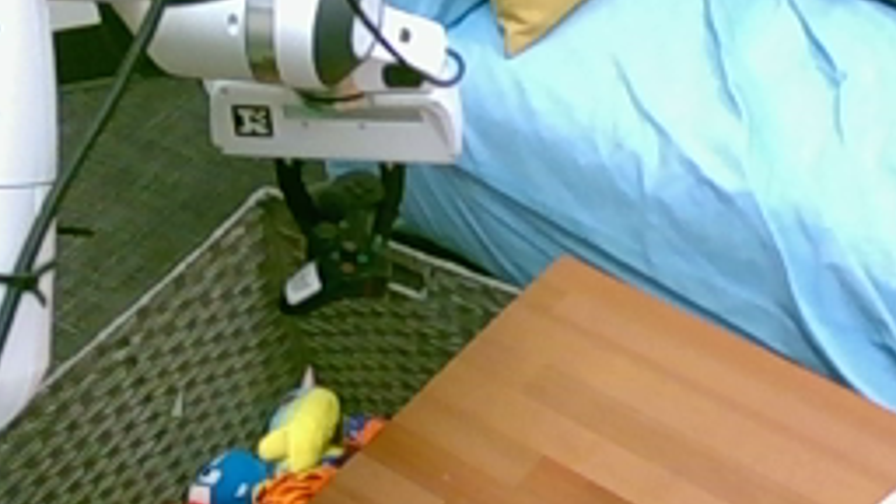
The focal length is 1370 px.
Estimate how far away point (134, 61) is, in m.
0.93
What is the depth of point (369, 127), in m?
1.10
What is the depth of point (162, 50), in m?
0.92
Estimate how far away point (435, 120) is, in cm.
108.7
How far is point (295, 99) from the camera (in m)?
1.08
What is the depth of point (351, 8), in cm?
90.8
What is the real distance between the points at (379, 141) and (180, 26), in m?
0.23
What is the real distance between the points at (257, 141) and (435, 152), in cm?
14.4
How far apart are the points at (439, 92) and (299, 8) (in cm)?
18.5
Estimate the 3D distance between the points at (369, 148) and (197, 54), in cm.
21.5
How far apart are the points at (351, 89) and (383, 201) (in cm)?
13.3
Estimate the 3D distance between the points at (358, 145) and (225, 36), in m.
0.21
